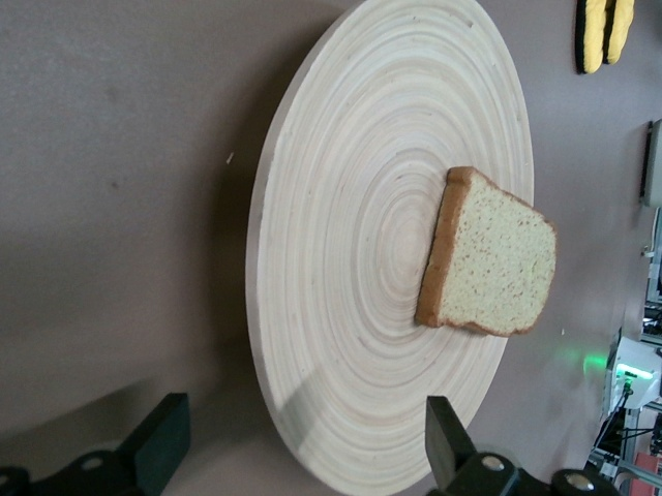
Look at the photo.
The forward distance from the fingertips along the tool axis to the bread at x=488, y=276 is 13.9 centimeters.
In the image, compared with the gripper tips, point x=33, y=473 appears lower.
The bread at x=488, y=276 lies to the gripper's right.
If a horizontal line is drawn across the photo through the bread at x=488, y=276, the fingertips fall below it.
